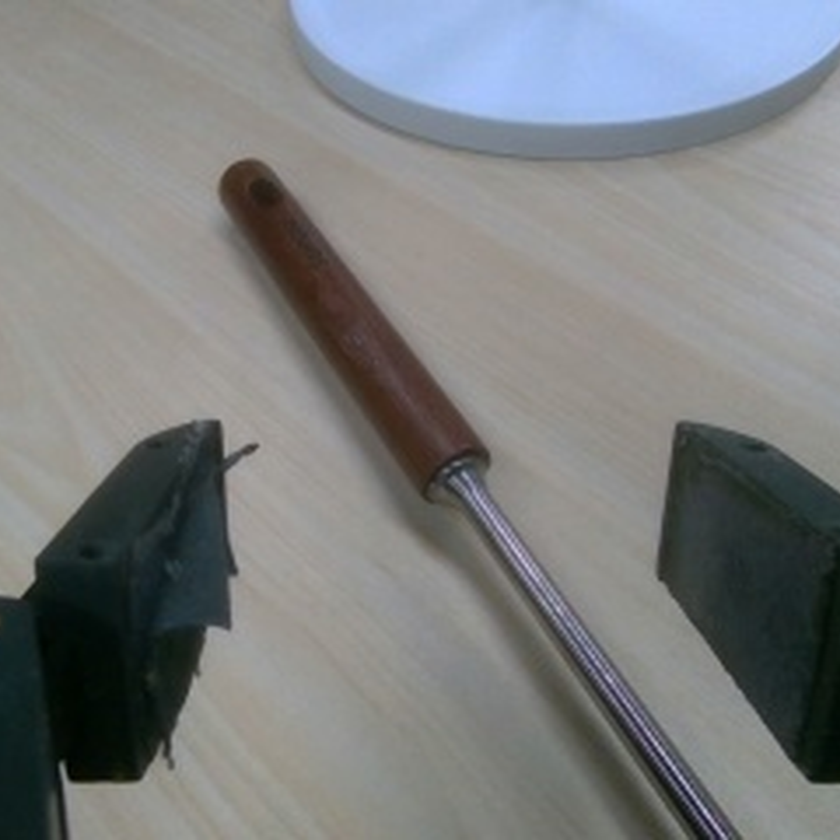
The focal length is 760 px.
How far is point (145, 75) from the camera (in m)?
0.283
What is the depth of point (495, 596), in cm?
16.1
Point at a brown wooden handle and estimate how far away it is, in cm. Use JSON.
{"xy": [425, 432], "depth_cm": 16.6}
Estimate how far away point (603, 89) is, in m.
0.241
